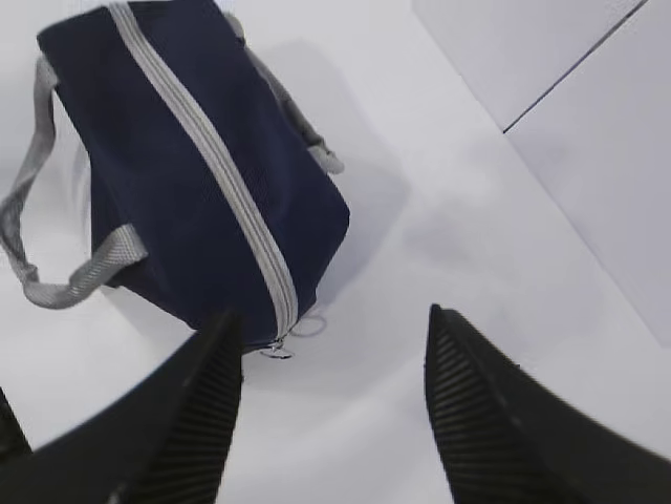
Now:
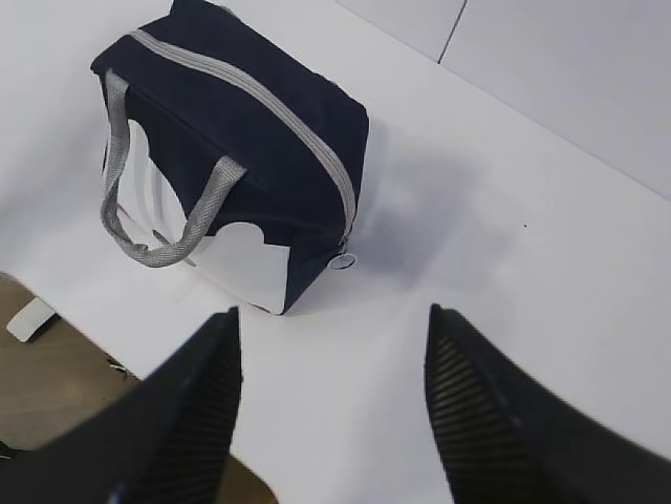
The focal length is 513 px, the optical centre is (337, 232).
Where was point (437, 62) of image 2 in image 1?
[503, 131]
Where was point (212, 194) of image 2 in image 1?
[100, 264]
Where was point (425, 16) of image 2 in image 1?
[507, 76]
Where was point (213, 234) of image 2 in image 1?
[114, 287]
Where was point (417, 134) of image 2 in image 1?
[442, 210]
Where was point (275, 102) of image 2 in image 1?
[228, 172]
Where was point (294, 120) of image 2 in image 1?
[243, 203]
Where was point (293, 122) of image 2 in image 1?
[241, 205]
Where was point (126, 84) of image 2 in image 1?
[56, 80]
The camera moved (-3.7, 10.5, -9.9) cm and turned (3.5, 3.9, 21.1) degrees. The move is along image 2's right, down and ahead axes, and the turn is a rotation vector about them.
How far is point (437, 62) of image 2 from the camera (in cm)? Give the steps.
In image 1: (503, 131)
Lens distortion: small
With the camera's turn undone = (503, 131) rotated by (-3.5, -3.9, -21.1) degrees = (424, 119)
Parallax in y = 119 − 62 = 57 px
Pixels from centre = 119 − 232 = -113 px
Depth = (focal length × move down − pixels from centre × move ahead) / parallax = (513 × 10.5 − (-113) × (-9.9)) / 57 = (5386.5 − 1118.7) / 57 = 4267.8 / 57 = 74.9 cm
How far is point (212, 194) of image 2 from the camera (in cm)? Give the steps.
In image 1: (100, 264)
Lens distortion: small
With the camera's turn undone = (100, 264) rotated by (-3.5, -3.9, -21.1) degrees = (89, 390)
Parallax in y = 390 − 194 = 196 px
Pixels from centre = 390 − 232 = 158 px
Depth = (focal length × move down − pixels from centre × move ahead) / parallax = (513 × 10.5 − 158 × (-9.9)) / 196 = (5386.5 − (-1564.2)) / 196 = 6950.7 / 196 = 35.5 cm
